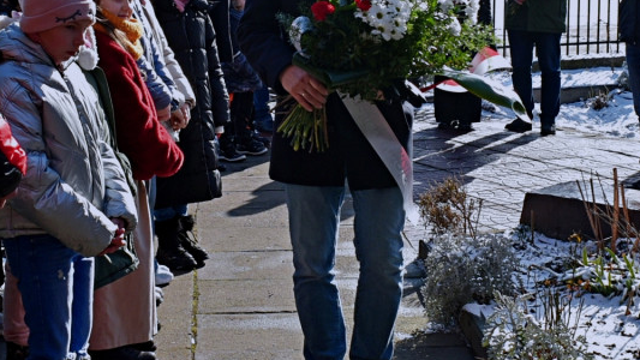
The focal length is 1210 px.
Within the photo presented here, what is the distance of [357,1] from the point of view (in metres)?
3.89

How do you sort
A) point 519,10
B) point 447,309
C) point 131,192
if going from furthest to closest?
point 519,10 > point 447,309 > point 131,192

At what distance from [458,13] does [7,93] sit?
157cm

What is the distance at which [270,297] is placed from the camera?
19.2 feet

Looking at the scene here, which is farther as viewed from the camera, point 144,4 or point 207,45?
point 207,45

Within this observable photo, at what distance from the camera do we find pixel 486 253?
543cm

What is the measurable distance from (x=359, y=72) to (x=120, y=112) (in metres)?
0.98

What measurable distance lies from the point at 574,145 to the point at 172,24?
4.37 m

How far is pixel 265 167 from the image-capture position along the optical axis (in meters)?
9.05

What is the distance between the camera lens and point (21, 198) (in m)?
3.51

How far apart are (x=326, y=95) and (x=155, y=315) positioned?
143cm

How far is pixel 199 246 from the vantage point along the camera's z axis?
664cm

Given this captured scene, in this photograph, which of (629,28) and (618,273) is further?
(629,28)

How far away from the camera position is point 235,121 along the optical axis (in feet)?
31.4

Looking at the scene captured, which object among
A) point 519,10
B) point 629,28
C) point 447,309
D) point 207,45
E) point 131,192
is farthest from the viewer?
point 519,10

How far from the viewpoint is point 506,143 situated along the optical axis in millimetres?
9834

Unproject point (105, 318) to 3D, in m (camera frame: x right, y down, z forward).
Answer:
(-0.83, 0.53, 4.66)

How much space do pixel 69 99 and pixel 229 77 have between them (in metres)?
5.32

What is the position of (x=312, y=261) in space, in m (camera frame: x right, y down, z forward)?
(-0.03, 0.29, 4.28)

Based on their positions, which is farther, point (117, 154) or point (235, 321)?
point (235, 321)

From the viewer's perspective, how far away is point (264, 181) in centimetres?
858

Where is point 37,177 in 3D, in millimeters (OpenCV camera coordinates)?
(-819, -9, 3524)

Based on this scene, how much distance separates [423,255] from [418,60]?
8.19 feet
